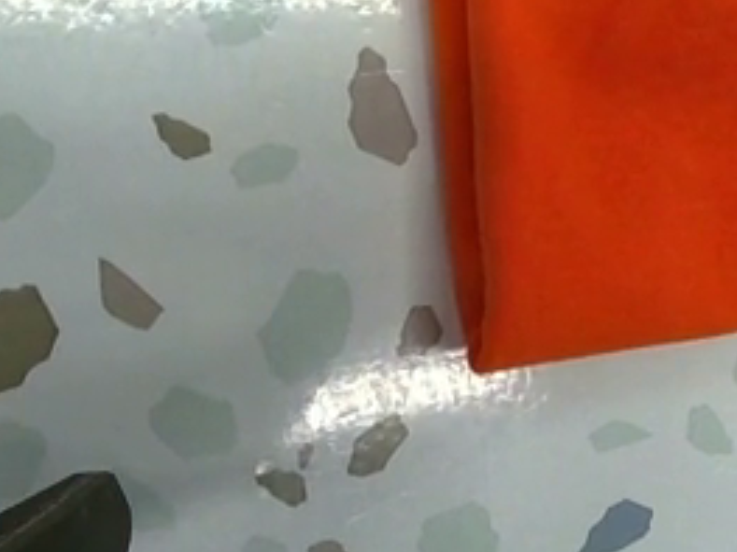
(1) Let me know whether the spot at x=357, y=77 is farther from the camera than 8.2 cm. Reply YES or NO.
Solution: YES
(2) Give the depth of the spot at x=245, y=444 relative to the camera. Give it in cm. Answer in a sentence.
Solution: It's 19.8 cm away.
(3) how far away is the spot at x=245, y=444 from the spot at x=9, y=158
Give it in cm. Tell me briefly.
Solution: Roughly 6.2 cm in a straight line.
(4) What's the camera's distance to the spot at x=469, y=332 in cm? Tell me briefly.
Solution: Depth: 20.6 cm.
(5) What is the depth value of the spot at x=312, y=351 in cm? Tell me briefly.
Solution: Roughly 20.0 cm.
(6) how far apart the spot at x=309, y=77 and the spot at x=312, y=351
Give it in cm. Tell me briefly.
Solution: Estimated: 4.9 cm.
